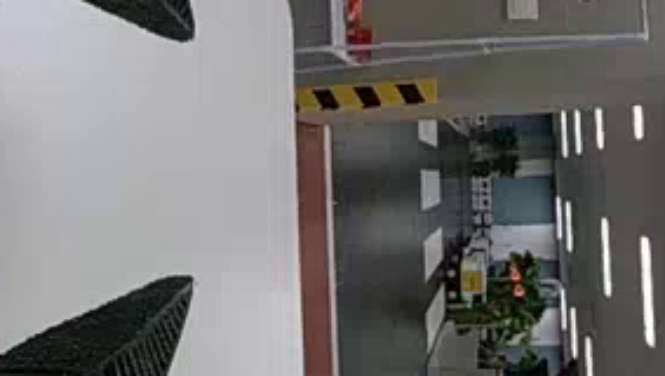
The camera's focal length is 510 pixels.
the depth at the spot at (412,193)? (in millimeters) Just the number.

6177

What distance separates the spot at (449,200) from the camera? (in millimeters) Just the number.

10231

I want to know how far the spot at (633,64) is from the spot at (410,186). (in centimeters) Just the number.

418.6

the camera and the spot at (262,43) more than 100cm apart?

No.

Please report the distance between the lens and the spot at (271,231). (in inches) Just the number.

23.0

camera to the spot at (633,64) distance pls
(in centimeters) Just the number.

180.3

